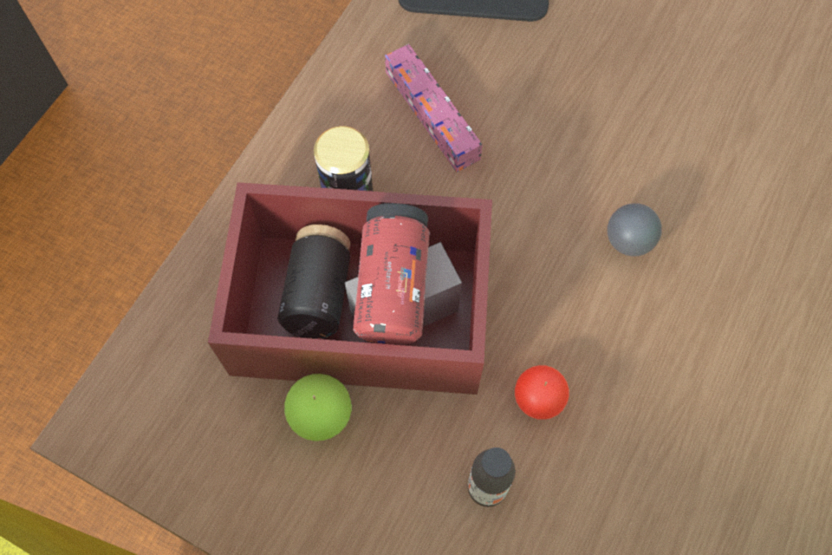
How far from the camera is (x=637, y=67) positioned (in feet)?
4.123

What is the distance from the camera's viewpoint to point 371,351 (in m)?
0.962

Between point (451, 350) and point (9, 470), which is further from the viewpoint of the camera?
point (9, 470)

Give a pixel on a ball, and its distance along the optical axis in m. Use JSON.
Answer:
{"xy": [634, 229], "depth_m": 1.084}

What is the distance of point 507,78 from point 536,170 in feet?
0.500

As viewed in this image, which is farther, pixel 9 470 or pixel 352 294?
pixel 9 470

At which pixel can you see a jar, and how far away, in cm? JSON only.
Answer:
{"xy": [315, 283], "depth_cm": 103.4}

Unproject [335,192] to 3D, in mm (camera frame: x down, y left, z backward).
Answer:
(-99, 94, -1040)

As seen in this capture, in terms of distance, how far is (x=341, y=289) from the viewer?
1.056 meters

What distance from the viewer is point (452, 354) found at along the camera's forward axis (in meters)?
0.960

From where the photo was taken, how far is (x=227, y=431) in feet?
3.442

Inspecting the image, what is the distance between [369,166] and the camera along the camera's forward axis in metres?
1.089

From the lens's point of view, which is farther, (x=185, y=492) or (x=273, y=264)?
(x=273, y=264)

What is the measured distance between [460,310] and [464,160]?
205mm

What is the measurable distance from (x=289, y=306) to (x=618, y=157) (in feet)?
1.616

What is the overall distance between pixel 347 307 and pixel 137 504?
1.095 ft

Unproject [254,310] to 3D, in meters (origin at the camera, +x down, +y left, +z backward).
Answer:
(0.040, 0.201, -1.108)

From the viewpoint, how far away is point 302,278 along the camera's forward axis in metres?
1.037

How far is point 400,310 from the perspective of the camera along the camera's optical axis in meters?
0.946
